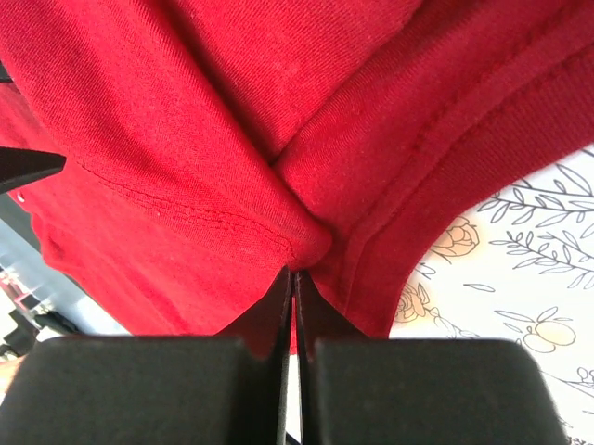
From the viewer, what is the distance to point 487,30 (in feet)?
0.22

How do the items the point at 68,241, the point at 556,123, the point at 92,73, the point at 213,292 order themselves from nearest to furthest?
the point at 556,123
the point at 92,73
the point at 213,292
the point at 68,241

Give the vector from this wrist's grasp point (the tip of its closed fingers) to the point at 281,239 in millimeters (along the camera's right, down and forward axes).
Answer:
(-4, -14, -15)

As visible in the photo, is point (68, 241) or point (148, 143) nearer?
point (148, 143)

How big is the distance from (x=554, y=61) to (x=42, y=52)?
138mm

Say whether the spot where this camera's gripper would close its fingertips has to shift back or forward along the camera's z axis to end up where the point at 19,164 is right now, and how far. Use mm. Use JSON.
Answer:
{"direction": "forward", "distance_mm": 21}

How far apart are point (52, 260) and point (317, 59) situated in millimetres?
356

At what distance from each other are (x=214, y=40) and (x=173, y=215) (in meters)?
0.07

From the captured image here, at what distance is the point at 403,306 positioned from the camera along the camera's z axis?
0.14 m

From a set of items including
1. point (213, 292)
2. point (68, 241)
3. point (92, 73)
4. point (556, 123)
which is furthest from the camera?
point (68, 241)

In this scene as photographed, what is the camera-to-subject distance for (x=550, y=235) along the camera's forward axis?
3.54 inches

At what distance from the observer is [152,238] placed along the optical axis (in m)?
0.22

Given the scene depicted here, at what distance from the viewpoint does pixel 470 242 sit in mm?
104

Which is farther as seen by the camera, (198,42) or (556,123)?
(198,42)

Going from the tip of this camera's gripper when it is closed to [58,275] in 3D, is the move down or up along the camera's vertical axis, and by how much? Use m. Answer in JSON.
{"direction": "down", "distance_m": 0.044}

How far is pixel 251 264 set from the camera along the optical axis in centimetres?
16.0

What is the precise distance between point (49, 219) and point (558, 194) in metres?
0.34

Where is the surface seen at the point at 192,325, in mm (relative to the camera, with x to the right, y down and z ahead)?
(-76, 72, 265)

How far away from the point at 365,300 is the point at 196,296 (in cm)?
12.7

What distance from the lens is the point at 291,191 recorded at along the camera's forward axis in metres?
0.12

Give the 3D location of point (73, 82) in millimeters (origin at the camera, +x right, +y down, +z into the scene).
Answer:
(-72, -47, 117)

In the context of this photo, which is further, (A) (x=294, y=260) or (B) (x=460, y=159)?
(A) (x=294, y=260)

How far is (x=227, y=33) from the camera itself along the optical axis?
97 millimetres

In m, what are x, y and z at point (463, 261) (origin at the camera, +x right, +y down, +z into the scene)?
(0.050, 0.011, 0.109)

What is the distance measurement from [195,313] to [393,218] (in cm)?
18.3

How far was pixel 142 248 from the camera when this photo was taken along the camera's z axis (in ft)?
0.78

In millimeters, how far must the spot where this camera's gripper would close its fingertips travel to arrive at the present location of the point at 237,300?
66
